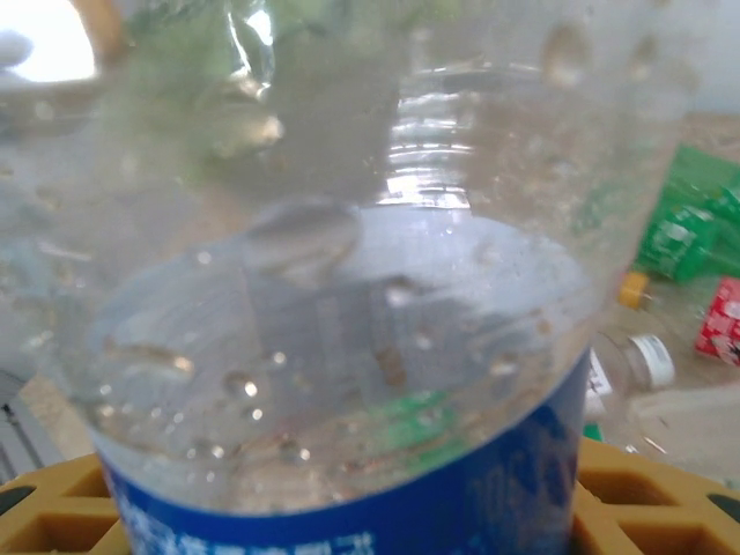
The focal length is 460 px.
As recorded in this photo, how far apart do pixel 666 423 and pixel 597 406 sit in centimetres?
4.6

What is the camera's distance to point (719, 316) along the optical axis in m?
0.319

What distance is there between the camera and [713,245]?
0.357m

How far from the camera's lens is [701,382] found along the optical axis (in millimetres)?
339

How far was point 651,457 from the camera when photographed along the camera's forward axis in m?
0.287

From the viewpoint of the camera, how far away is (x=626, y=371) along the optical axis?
1.101ft

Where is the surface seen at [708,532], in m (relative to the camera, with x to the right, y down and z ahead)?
(0.041, 0.031, 0.054)

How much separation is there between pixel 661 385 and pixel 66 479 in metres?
0.373

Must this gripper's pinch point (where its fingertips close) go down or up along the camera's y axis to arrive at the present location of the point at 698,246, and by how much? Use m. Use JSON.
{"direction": "up", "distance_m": 0.056}

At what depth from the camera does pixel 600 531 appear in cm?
5.6

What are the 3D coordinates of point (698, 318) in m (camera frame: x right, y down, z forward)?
(0.243, 0.032, 0.330)

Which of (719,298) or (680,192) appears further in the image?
(680,192)

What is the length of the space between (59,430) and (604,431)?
592 mm

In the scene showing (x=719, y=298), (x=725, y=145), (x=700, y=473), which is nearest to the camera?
(x=700, y=473)

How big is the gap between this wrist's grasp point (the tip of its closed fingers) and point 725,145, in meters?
0.560

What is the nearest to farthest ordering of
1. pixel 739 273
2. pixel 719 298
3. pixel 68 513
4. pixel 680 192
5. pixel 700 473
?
pixel 68 513, pixel 700 473, pixel 719 298, pixel 739 273, pixel 680 192

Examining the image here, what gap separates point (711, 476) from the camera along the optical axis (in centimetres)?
27.0

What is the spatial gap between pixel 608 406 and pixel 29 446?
2.138ft

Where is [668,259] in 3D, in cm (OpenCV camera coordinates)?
(24.9, -1.3, 37.3)

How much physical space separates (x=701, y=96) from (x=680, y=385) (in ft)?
1.207

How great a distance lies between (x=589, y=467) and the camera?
0.227 ft

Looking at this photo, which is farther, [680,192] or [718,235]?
[680,192]

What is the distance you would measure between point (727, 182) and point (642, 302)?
0.429ft

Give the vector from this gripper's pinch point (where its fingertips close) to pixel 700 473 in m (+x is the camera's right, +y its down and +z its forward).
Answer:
(0.201, 0.086, 0.179)

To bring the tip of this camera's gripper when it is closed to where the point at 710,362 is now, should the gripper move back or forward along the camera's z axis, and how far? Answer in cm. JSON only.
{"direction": "forward", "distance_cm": 24.3}

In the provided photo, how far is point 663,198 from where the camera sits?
1.332 ft

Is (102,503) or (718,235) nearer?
(102,503)
